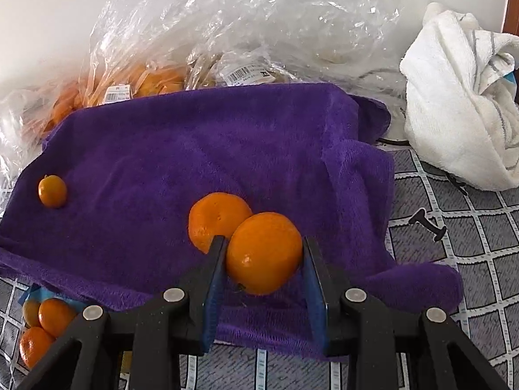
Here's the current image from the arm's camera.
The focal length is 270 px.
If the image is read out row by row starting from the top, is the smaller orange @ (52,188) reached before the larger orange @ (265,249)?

yes

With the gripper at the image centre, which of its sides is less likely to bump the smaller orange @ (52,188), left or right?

right

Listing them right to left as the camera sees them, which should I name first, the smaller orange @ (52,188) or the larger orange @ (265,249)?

the larger orange

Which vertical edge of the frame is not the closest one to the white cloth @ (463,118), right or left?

left

